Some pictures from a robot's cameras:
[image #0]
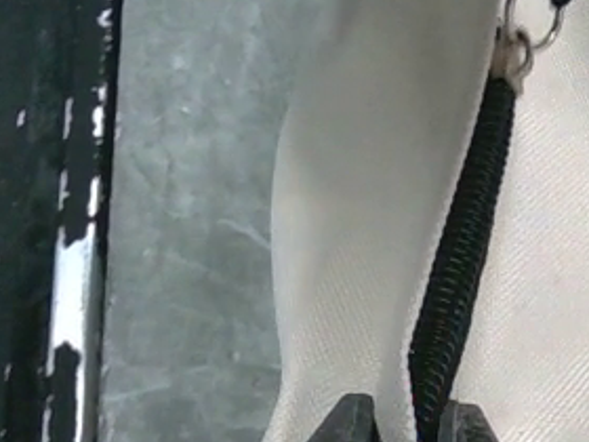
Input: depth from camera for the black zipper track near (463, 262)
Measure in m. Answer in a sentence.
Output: The distance between the lens and the black zipper track near (463, 262) is 0.146 m.
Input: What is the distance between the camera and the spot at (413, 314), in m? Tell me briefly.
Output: The spot at (413, 314) sits 0.144 m from the camera.
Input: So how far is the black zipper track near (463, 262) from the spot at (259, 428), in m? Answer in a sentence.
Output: Going straight from the black zipper track near (463, 262) to the spot at (259, 428) covers 0.110 m.
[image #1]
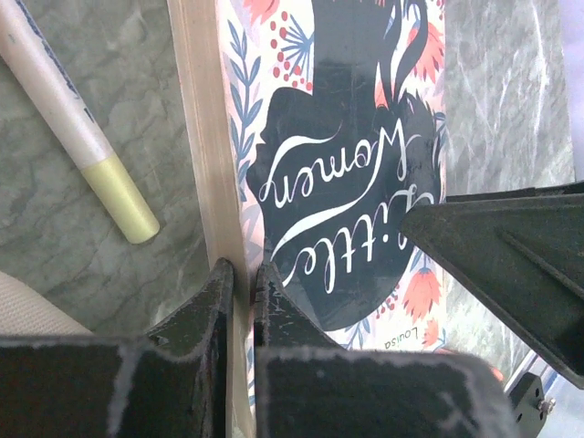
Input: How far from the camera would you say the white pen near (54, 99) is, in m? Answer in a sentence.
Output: The distance between the lens and the white pen near (54, 99) is 0.107 m.
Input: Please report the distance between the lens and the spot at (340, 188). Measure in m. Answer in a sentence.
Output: The distance between the lens and the spot at (340, 188) is 0.156 m.
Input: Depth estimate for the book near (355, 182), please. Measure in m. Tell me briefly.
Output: The book near (355, 182) is at a depth of 0.160 m.
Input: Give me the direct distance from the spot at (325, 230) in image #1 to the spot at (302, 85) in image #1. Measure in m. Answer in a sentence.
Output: The spot at (325, 230) in image #1 and the spot at (302, 85) in image #1 are 0.054 m apart.
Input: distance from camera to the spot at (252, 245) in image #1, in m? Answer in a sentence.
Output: The camera's distance to the spot at (252, 245) in image #1 comes out to 0.134 m.
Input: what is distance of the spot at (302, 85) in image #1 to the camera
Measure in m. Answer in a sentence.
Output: The z-distance from the camera to the spot at (302, 85) in image #1 is 0.139 m.
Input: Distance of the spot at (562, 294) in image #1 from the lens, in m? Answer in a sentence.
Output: The spot at (562, 294) in image #1 appears at a camera distance of 0.135 m.
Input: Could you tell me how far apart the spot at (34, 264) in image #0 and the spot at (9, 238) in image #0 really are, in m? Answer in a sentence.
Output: The real-world distance between the spot at (34, 264) in image #0 and the spot at (9, 238) in image #0 is approximately 0.010 m.
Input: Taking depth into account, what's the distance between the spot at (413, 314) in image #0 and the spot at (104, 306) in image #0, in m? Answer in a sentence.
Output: Going straight from the spot at (413, 314) in image #0 to the spot at (104, 306) in image #0 covers 0.129 m.
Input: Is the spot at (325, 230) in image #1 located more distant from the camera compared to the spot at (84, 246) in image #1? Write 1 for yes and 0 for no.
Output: 1
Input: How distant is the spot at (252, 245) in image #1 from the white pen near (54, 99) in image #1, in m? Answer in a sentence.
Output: The straight-line distance between the white pen near (54, 99) in image #1 and the spot at (252, 245) in image #1 is 0.074 m.
